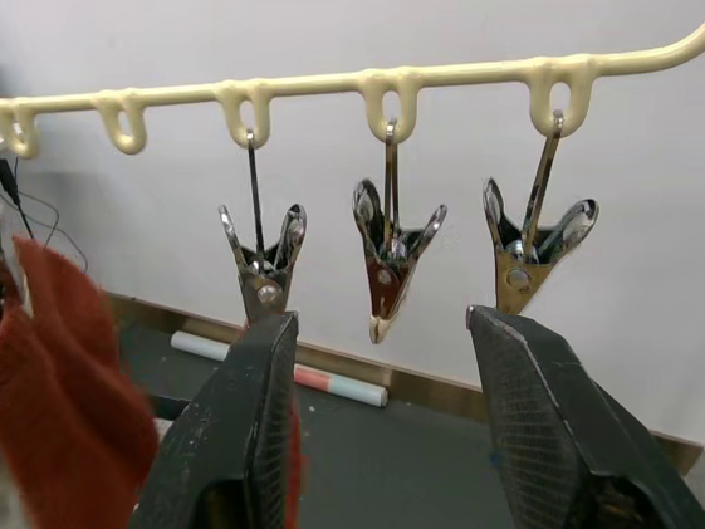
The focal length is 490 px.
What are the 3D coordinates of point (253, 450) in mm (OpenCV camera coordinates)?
(-13, 24, 63)

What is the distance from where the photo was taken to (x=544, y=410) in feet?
0.229

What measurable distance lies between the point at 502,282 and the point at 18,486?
198 millimetres

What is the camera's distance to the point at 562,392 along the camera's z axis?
0.069 metres

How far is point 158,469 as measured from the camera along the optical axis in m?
0.062

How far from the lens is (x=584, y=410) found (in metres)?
0.067

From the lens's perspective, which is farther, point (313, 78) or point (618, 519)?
point (313, 78)

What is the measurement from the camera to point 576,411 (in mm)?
67

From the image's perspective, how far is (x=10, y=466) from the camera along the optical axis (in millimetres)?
172

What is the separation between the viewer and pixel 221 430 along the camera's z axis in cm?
6.5

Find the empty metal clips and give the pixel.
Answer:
(393,259)

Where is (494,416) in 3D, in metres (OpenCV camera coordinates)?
(0.026, 0.028, 0.090)

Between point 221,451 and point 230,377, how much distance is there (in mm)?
14

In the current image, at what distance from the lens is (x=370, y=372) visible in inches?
47.73

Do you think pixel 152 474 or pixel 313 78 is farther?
pixel 313 78

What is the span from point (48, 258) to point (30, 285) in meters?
0.028
